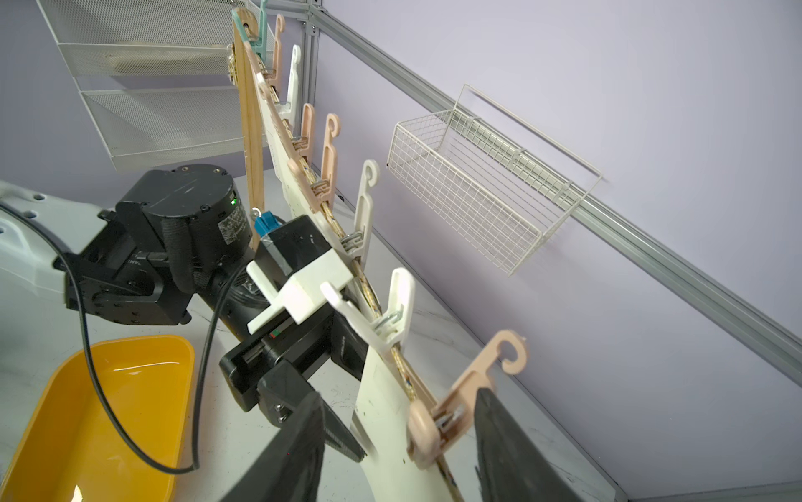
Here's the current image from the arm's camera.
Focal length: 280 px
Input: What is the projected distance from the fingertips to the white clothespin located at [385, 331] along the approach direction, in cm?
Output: Approx. 4.2 cm.
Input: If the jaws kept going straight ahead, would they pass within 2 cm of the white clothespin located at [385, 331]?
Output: Yes.
